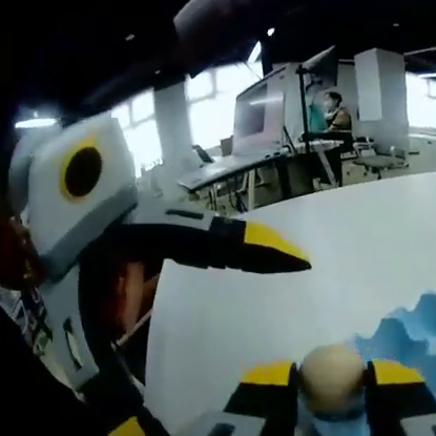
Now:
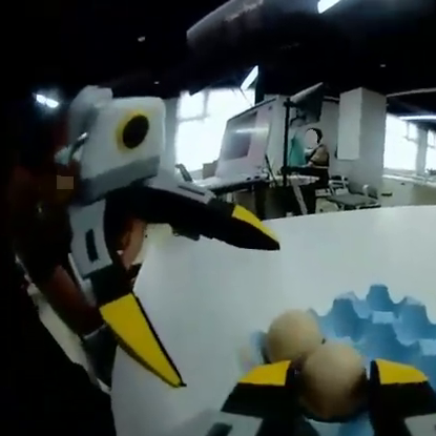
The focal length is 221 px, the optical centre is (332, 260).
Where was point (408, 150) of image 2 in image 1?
[431, 108]
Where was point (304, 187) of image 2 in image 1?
[328, 152]
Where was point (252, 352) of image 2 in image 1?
hidden
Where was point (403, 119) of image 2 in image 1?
[423, 77]
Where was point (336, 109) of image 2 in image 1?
[353, 71]
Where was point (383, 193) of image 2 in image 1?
[411, 152]
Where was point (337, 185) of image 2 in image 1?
[362, 146]
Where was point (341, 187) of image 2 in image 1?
[367, 148]
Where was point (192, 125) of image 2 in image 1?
[203, 104]
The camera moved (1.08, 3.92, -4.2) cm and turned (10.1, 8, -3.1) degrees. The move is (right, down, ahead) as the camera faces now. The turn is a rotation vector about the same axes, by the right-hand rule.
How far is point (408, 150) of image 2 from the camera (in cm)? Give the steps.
In image 1: (431, 108)
Lens distortion: too large to triangulate
Depth ≈ 517.0 cm
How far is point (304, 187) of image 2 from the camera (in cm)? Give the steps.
In image 1: (328, 152)
Lens distortion: too large to triangulate
Depth ≈ 224.2 cm
